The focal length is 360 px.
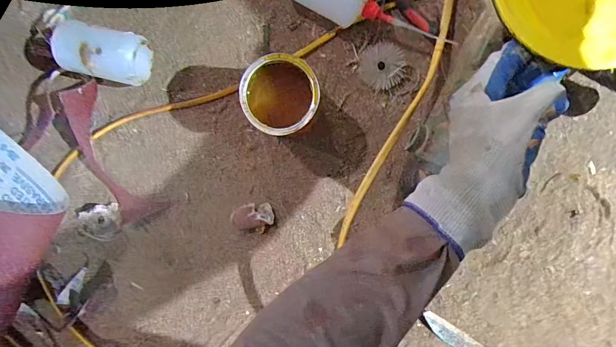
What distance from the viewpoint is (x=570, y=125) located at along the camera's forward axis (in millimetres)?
394

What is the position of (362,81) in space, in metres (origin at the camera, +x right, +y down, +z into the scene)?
(0.060, -0.102, 0.402)

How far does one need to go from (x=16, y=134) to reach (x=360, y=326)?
44.7cm

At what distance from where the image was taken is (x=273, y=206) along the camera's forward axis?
41.4cm

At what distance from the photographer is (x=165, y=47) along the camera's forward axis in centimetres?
42.0

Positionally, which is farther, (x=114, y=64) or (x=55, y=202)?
(x=55, y=202)

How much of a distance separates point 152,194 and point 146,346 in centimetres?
18.1

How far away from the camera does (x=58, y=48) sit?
0.381 meters

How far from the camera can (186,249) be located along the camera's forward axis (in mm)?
421

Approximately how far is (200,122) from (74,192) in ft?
0.556

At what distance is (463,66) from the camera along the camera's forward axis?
337 millimetres

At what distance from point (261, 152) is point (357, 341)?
0.796 feet

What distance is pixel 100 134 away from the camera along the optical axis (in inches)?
16.54

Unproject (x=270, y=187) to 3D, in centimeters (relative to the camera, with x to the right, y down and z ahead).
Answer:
(-4.3, 1.6, 41.5)

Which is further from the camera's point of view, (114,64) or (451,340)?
(451,340)

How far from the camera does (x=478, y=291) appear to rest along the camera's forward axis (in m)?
0.406

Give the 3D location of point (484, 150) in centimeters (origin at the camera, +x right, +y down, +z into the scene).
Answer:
(12.1, -1.6, 24.9)

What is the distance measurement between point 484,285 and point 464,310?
0.036m

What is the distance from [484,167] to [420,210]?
0.051m

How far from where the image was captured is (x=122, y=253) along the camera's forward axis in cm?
42.4
